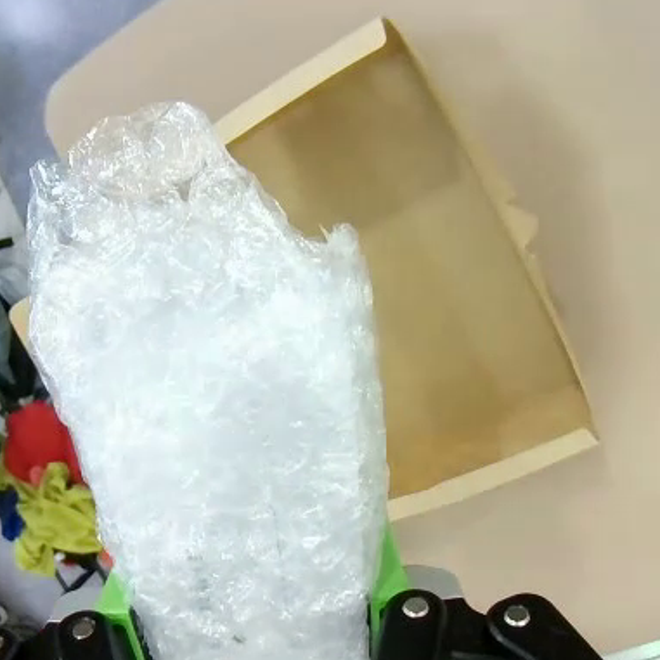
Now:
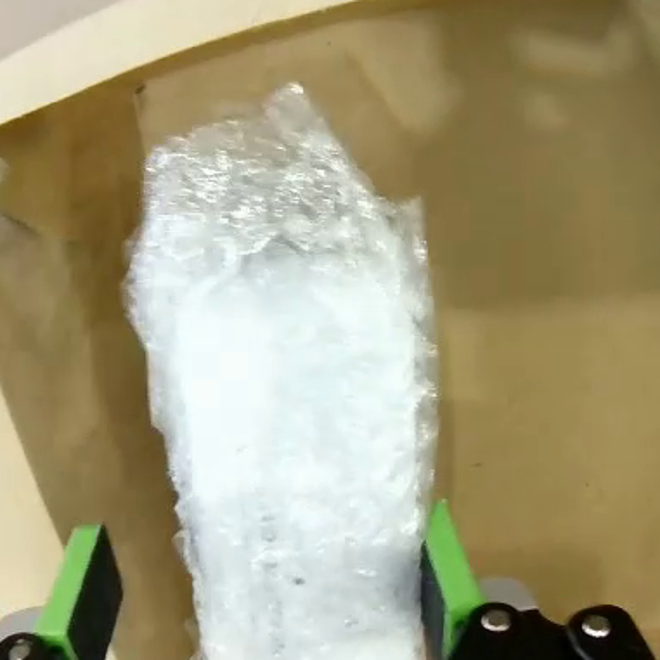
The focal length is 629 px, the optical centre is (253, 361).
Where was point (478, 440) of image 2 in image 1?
[385, 269]
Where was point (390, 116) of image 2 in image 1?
[286, 143]
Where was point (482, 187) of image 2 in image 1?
[334, 155]
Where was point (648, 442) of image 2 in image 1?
[464, 232]
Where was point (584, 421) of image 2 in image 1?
[427, 236]
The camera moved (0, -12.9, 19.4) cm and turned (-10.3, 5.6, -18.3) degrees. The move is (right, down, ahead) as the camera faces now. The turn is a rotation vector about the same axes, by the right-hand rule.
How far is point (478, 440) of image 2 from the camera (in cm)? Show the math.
Match in image 1: (385, 269)
Lens distortion: too large to triangulate
Depth by eye ≈ 19.0 cm
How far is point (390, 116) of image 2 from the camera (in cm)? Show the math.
Match in image 1: (286, 143)
Lens distortion: too large to triangulate
Depth by eye ≈ 16.4 cm
